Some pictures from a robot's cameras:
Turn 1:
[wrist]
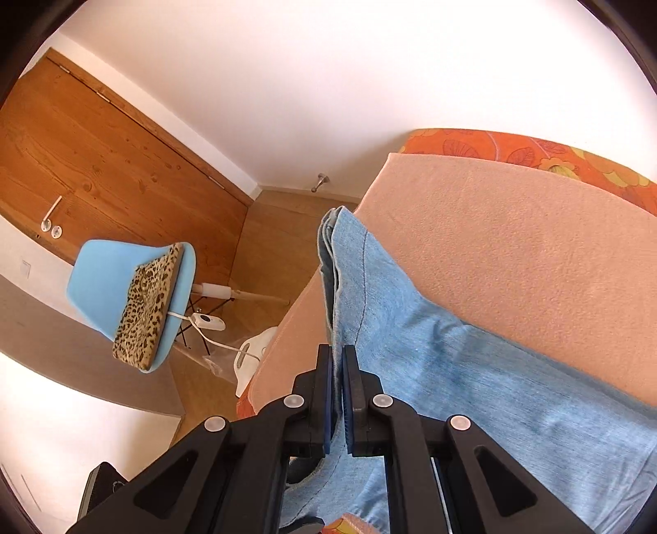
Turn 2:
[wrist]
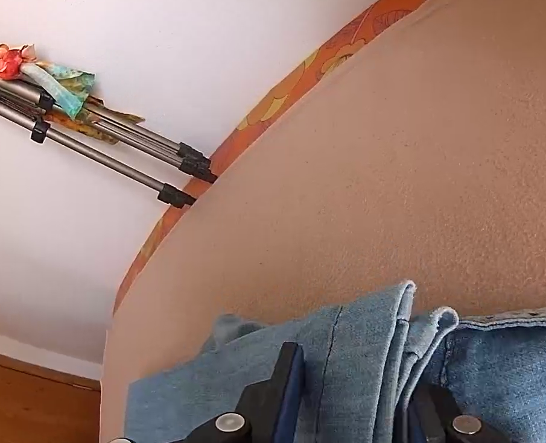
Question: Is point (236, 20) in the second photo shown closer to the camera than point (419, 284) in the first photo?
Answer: No

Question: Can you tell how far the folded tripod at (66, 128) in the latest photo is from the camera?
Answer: 46.0 cm

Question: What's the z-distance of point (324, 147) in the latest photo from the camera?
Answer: 29.9 cm

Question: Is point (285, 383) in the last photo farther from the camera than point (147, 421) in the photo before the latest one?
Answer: No

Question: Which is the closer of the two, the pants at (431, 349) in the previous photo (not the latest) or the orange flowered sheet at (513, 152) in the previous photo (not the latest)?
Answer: The pants

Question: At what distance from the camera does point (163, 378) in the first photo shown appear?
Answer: 122.4 cm

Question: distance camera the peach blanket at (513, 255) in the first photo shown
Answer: 23.3 cm

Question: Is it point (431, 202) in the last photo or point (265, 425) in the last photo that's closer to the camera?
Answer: Point (265, 425) in the last photo

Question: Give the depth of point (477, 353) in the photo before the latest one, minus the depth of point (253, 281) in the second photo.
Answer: -10.4 cm

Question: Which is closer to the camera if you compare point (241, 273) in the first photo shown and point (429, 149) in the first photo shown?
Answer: Point (429, 149) in the first photo shown

